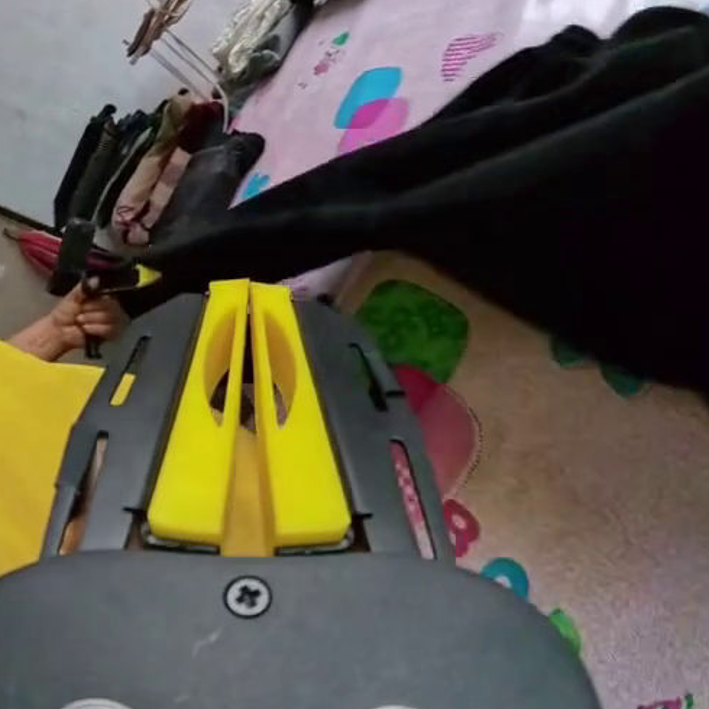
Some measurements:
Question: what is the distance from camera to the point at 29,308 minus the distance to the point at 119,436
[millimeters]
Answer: Around 1482 mm

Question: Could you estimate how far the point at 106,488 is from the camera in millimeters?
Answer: Around 59 mm

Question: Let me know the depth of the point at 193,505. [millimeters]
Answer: Around 62 mm

